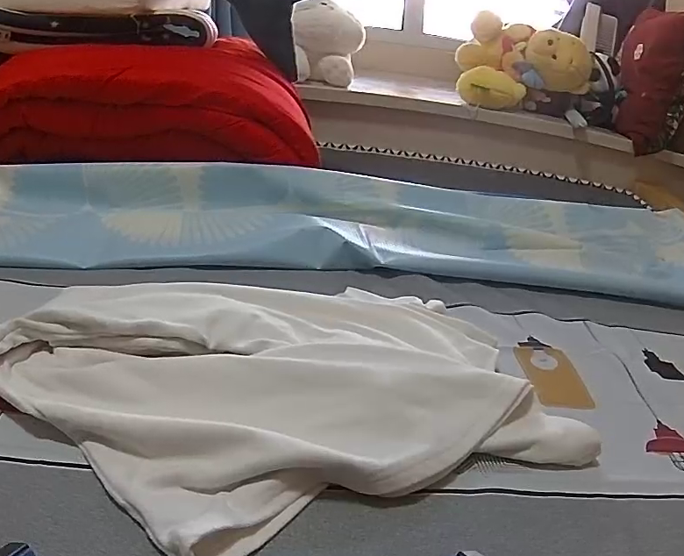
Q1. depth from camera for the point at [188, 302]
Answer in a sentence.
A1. The estimated depth of the point at [188, 302] from the camera is 60.2 cm.

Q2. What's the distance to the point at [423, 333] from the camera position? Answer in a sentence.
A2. From the lens, the point at [423, 333] is about 61.6 cm away.

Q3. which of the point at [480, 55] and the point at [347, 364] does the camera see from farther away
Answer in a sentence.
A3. Of the point at [480, 55] and the point at [347, 364], the more remote from the camera is the point at [480, 55].

